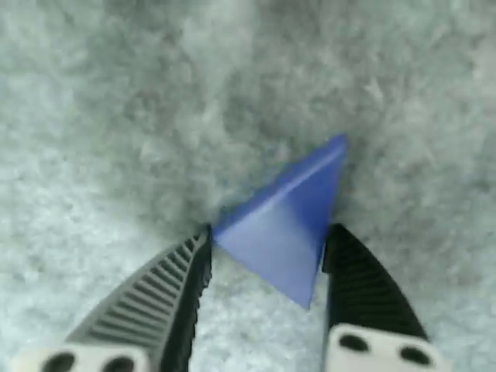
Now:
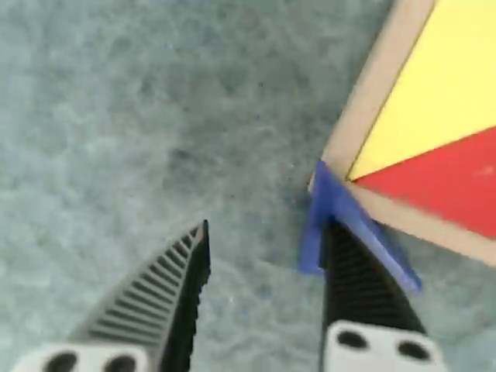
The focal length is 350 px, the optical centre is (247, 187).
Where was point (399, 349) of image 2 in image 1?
on the gripper
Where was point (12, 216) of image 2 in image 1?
out of view
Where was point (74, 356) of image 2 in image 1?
on the gripper
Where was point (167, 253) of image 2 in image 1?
on the gripper
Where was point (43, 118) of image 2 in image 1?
out of view
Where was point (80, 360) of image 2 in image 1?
on the gripper
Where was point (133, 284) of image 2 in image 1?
on the gripper
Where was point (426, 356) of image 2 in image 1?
on the gripper
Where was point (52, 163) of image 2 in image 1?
out of view
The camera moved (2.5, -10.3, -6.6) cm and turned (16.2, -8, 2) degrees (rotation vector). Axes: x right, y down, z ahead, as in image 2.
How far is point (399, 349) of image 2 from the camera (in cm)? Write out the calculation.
Same point in image 1: it moves with the camera, so can't triangulate
Depth ≈ 7.4 cm
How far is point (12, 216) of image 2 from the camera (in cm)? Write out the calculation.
Same point in image 1: out of view, so can't triangulate
Depth ≈ 13.0 cm
